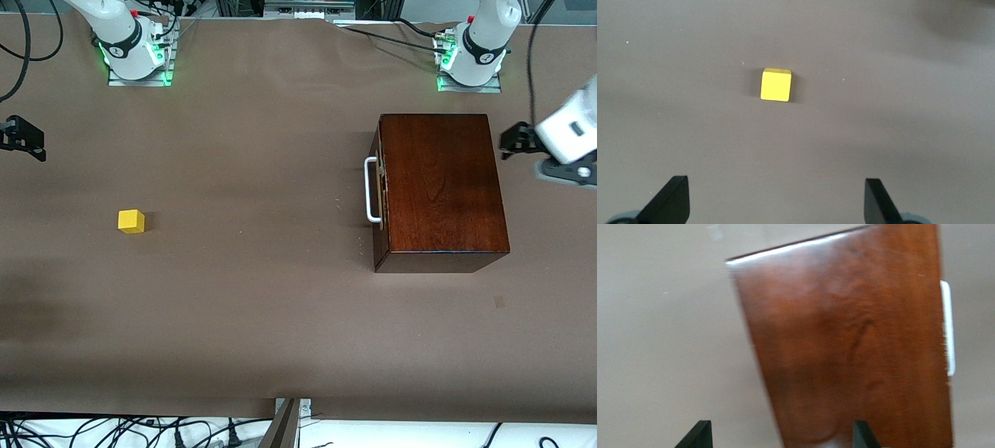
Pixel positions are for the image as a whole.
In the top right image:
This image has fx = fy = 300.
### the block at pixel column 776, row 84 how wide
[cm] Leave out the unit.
5.3

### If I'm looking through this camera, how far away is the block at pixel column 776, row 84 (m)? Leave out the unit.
0.524

